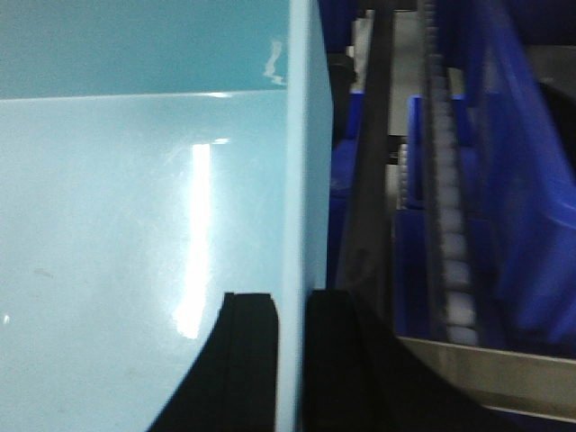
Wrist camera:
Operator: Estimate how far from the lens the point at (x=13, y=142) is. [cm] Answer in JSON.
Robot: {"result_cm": 23.3}
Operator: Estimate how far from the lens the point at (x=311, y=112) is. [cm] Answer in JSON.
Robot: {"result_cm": 12.5}
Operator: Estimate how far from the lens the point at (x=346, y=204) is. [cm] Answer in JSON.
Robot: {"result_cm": 48.1}
